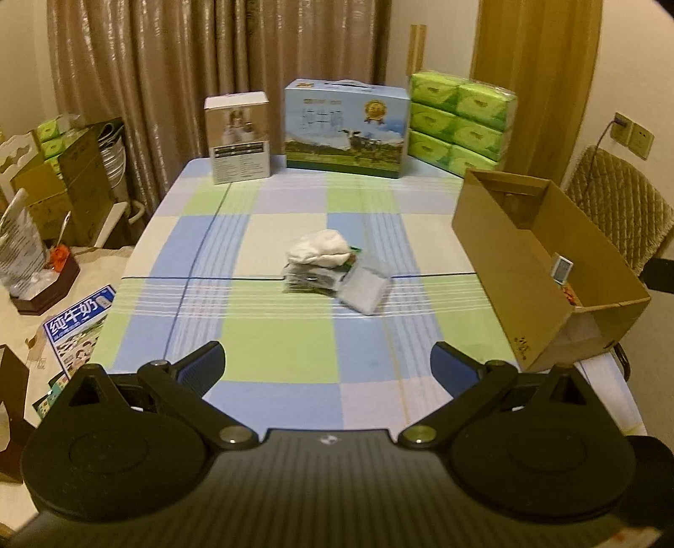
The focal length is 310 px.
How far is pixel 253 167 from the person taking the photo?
26.71 inches

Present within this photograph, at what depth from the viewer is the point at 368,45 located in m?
1.25

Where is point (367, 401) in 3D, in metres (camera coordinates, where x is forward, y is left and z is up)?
(0.336, -0.045, -0.151)

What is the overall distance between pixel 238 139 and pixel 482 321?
1.934 feet

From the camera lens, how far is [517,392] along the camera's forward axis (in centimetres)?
7.8

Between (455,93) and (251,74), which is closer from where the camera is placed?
(455,93)

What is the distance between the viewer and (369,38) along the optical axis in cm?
122.2

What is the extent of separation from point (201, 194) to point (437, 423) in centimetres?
68.9

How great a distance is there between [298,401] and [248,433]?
0.29 meters

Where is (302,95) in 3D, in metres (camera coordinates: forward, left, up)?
(0.621, 0.059, 0.383)

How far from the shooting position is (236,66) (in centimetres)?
124.2

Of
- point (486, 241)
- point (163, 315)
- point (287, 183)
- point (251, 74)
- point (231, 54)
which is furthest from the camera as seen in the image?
point (251, 74)

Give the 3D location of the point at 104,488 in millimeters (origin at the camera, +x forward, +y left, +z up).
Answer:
(35, 41, -40)

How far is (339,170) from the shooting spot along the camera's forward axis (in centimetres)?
73.6

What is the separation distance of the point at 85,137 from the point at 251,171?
918 millimetres

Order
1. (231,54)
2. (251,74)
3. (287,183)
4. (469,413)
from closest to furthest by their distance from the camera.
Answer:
1. (469,413)
2. (287,183)
3. (231,54)
4. (251,74)

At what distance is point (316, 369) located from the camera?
366 mm

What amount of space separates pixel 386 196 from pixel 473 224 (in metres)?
0.22

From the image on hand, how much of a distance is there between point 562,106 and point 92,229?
179.6 cm

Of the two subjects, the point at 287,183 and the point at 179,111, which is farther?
the point at 179,111

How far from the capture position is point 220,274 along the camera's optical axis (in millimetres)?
477

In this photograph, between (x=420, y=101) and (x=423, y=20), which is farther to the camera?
(x=423, y=20)

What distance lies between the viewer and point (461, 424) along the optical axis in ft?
0.21
